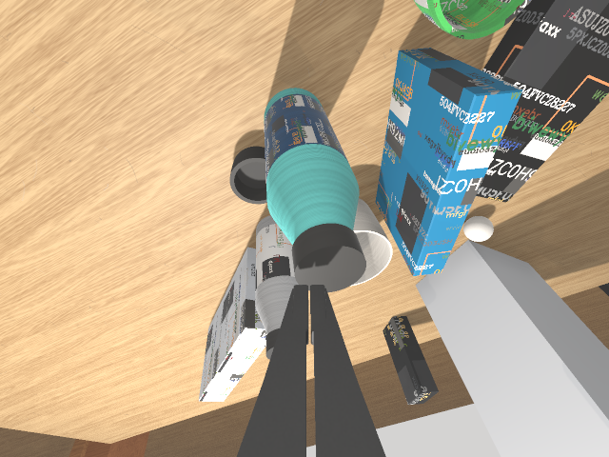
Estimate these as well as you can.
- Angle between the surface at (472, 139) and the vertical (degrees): 90
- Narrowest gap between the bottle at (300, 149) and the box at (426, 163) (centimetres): 5.5
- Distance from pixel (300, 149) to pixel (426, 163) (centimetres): 9.3
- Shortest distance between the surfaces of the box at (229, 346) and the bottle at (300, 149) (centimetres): 12.9
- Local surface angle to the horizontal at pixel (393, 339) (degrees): 90
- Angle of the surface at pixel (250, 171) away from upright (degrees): 90
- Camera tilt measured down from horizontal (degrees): 47
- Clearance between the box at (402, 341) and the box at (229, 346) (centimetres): 24.7
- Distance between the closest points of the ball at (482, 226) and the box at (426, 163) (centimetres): 9.5
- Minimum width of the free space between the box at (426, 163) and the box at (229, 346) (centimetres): 13.1
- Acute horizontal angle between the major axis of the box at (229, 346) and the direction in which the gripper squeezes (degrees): 63
